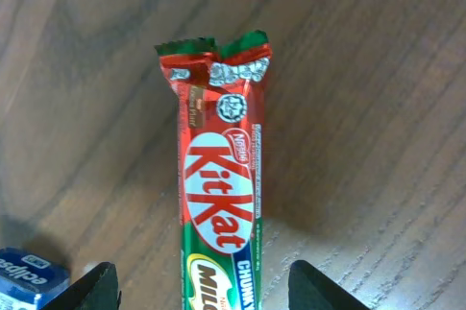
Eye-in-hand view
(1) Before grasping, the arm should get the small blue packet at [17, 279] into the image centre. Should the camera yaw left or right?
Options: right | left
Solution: left
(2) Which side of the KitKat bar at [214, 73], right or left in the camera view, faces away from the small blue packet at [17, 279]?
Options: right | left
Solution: right
